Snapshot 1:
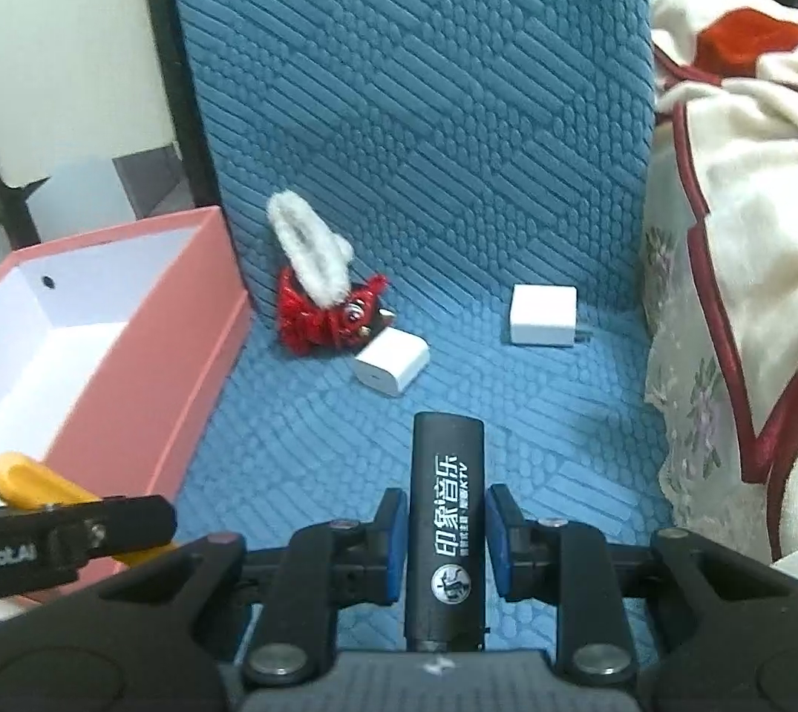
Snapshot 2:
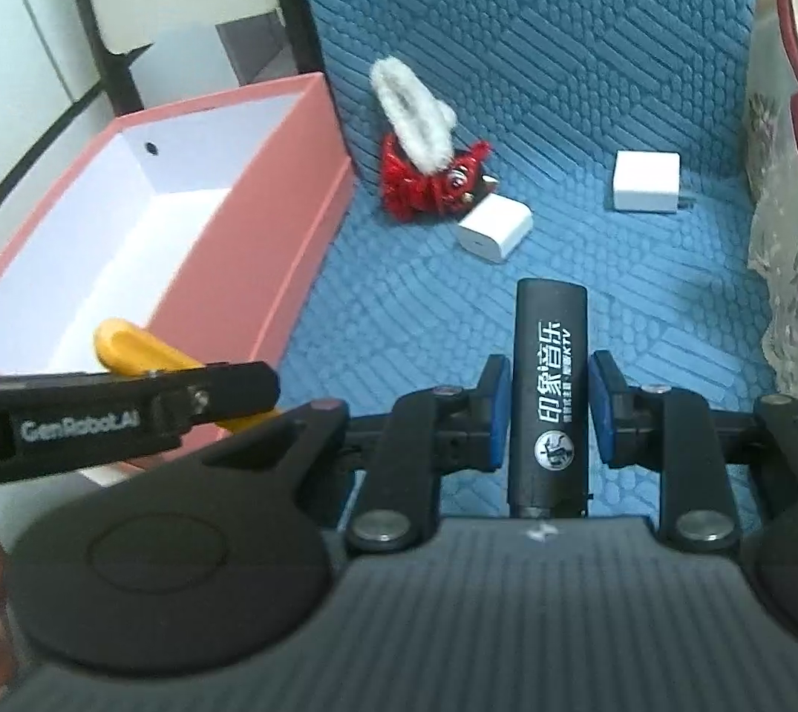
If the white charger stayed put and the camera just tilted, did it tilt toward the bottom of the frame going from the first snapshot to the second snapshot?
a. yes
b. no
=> a
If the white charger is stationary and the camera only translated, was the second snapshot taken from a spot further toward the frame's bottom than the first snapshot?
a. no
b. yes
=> b
